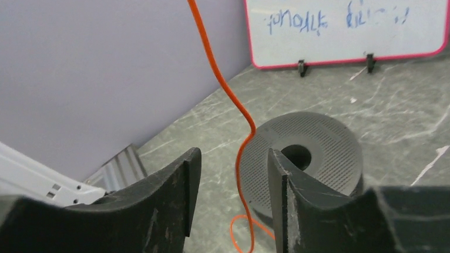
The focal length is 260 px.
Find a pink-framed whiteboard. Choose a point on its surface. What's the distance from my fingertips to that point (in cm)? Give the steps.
Where the fingertips would meet: at (233, 155), depth ≈ 14.9 cm
Pink-framed whiteboard: at (322, 24), depth ≈ 57.4 cm
Forward = object depth − fingertip depth = 57.4 − 14.9 = 42.5 cm
Right of the fingertips ≈ 18.5 cm
Down from the fingertips ≈ -24.2 cm
Distance = √(forward² + right² + down²) = √(42.5² + 18.5² + (-24.2)²) = 52.3 cm
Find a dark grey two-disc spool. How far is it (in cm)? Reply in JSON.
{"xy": [311, 136], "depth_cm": 42.0}
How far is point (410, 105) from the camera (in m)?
0.470
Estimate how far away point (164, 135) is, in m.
0.666
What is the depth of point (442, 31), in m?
0.479
